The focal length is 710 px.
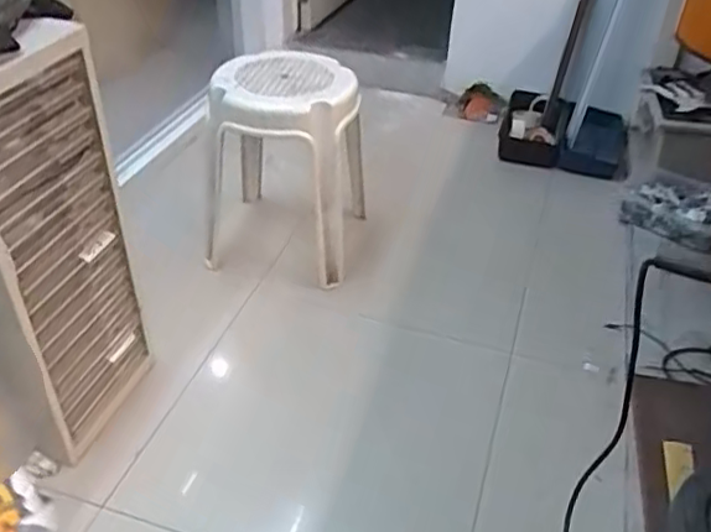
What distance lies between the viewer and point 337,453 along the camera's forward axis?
84.69 inches

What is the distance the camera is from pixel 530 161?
7.343 ft

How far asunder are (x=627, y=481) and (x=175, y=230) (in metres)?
1.068

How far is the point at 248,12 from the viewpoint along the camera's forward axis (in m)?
2.247

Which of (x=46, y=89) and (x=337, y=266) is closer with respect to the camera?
(x=46, y=89)

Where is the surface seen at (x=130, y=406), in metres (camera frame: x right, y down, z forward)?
(-0.449, 0.281, 1.421)

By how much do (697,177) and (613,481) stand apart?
3.866 feet

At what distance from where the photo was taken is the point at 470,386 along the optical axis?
183.4cm

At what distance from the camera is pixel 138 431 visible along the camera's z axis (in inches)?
55.90

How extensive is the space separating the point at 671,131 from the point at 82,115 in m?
1.648

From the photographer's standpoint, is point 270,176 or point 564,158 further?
point 564,158

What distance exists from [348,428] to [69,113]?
1334 mm

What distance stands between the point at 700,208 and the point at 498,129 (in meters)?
0.655

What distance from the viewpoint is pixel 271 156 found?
193.1 centimetres

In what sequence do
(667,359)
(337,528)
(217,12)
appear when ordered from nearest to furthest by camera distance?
(667,359)
(337,528)
(217,12)

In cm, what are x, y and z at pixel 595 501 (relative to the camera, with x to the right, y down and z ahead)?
(42.8, 42.1, 125.9)

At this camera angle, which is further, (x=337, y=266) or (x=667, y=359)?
(x=337, y=266)

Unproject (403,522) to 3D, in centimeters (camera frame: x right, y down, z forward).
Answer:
(14.1, 75.7, 208.6)

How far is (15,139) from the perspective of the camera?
977 mm

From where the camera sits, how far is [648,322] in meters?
1.588

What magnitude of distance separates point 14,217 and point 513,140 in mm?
1641

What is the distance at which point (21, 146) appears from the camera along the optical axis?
99.4 cm

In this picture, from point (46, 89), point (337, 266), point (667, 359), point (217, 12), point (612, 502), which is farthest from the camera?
point (217, 12)
